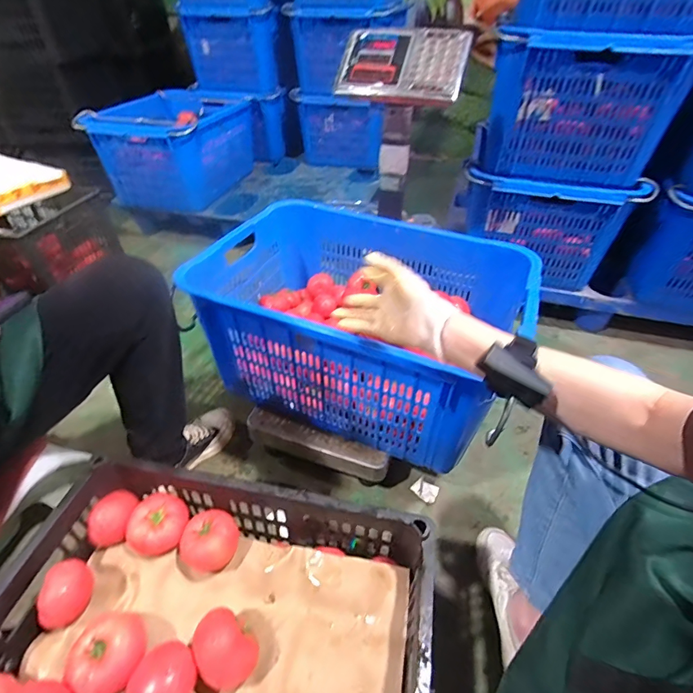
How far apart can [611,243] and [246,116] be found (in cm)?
152.5

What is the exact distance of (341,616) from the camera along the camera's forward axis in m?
0.542

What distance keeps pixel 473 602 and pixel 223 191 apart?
1707 mm

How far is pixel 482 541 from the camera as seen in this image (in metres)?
0.782

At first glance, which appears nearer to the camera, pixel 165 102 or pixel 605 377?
pixel 605 377

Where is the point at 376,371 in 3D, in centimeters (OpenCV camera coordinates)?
(5.0, 4.1, 66.5)

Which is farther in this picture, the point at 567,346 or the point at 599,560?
the point at 567,346

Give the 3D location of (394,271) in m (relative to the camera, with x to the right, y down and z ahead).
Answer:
(0.061, -0.096, 0.516)

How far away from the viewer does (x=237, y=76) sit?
1825 millimetres

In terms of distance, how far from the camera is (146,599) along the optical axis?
1.858ft

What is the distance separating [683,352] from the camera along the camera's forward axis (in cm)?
116.4

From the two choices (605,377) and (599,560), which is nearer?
(605,377)

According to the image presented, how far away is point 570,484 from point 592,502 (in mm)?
33

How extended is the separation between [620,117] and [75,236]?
1.846 meters

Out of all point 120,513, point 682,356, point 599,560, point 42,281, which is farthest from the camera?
point 42,281

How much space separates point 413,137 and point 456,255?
4.966ft

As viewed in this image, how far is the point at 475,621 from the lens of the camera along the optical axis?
71.0cm

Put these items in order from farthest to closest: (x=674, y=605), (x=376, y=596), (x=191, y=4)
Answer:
(x=191, y=4), (x=376, y=596), (x=674, y=605)

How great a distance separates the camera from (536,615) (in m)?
0.589

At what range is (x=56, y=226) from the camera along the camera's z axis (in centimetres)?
157.7

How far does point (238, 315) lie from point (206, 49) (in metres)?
1.743

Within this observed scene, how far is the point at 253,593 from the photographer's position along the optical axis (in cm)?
57.7

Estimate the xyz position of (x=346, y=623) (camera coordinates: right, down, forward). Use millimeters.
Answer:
(0, 366, 534)
